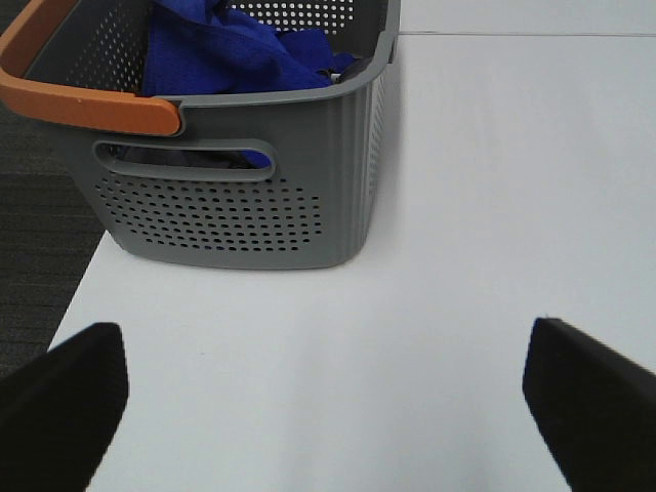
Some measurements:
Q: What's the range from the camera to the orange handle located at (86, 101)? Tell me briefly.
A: I'd estimate 29.7 cm.
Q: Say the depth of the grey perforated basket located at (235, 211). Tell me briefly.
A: I'd say 37.5 cm.
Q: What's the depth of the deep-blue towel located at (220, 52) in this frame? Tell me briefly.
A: Maybe 45.9 cm.
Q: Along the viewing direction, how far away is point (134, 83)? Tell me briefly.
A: Approximately 51.9 cm.
